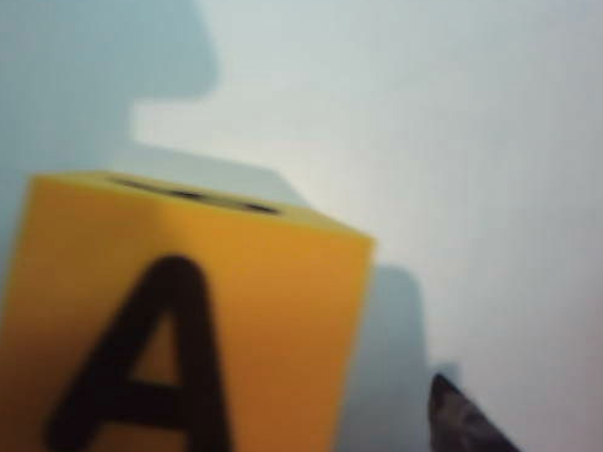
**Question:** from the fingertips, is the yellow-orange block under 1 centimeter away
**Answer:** No

